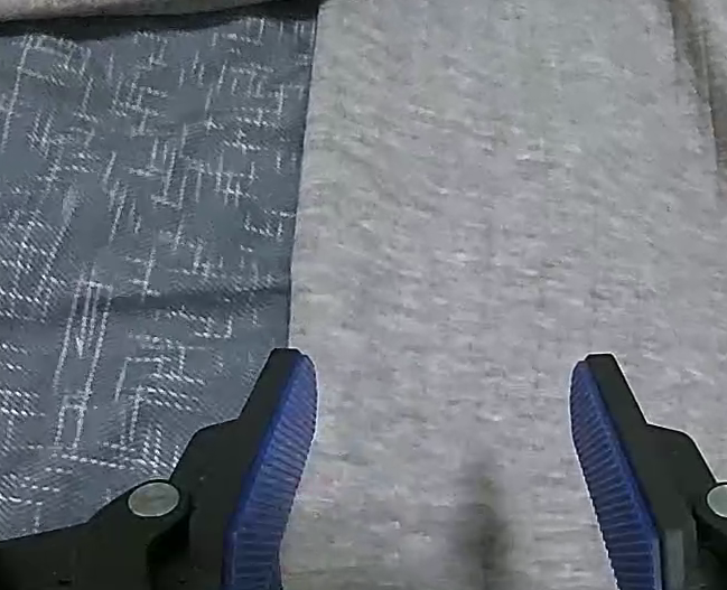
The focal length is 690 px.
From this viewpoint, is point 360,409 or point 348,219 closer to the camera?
point 360,409

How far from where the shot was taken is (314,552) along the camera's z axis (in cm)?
16.0

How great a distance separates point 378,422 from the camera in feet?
0.581

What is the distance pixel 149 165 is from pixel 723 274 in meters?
0.208

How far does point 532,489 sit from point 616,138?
0.144 metres

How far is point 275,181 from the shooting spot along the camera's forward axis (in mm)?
204

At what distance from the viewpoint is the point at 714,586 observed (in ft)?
0.221

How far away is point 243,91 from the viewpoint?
0.694 feet

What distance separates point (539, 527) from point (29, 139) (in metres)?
0.177

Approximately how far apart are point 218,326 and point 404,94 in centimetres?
10.5

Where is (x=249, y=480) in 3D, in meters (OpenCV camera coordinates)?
(-0.015, 0.025, 0.088)

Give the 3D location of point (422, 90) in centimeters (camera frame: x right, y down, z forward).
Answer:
(2.0, -7.1, 23.1)

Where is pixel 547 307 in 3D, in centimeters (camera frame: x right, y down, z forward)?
(5.6, 0.5, 20.8)

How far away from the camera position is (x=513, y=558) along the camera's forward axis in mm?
172

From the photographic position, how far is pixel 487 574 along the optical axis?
17.0 centimetres

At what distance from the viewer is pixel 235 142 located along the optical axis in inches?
8.04

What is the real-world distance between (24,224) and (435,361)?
118 mm

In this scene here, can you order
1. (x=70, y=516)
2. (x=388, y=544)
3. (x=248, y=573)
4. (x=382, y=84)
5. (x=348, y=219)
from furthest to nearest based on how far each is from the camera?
(x=382, y=84) → (x=348, y=219) → (x=388, y=544) → (x=70, y=516) → (x=248, y=573)

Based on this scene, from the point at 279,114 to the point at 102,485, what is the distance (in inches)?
4.92

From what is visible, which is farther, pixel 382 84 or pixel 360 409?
pixel 382 84

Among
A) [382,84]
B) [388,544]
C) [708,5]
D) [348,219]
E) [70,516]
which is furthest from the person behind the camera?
[708,5]

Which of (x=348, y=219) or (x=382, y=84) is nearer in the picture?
(x=348, y=219)

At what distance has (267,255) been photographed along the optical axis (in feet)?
0.635
